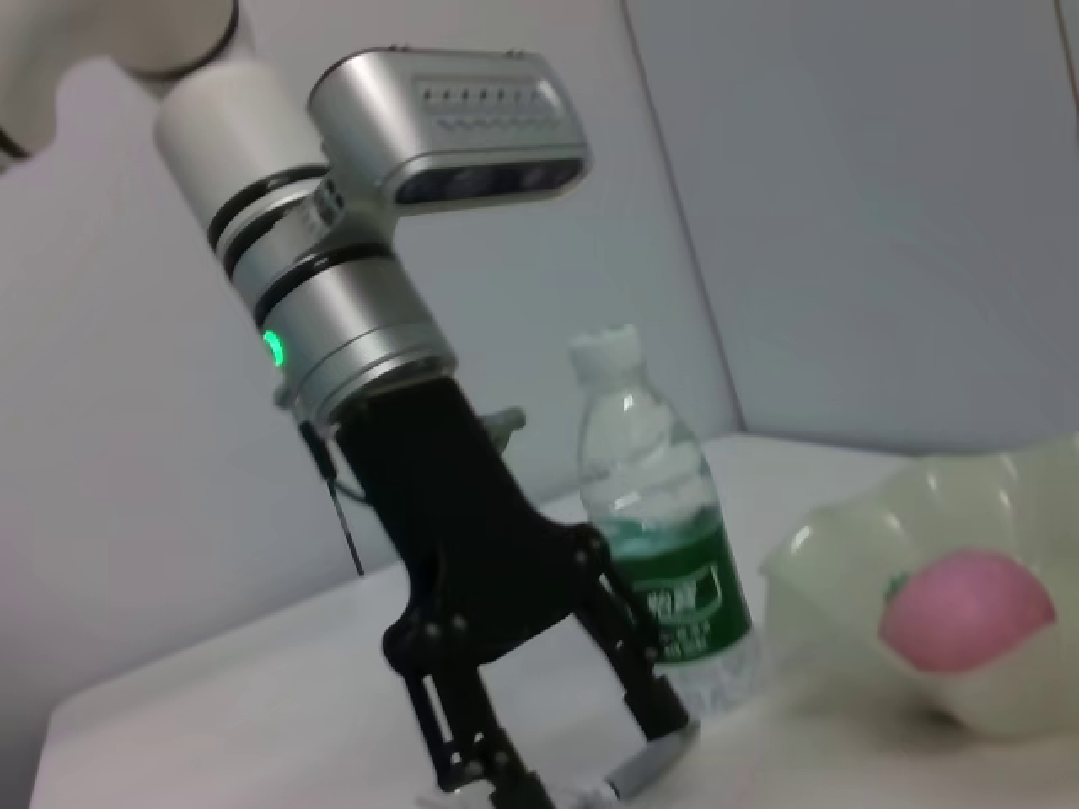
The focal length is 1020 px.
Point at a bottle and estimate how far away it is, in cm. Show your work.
Location: (661, 540)
Edge pixels: (590, 336), (728, 704)
Apparent span = √((728 - 590)² + (704 - 336)²) = 393 px
Real span ≈ 17.6 cm
Distance = focal length × real span / apparent span = 1020 × 17.6 / 393 = 45.7 cm
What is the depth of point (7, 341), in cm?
74.1
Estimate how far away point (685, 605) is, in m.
0.444
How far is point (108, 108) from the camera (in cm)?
75.1
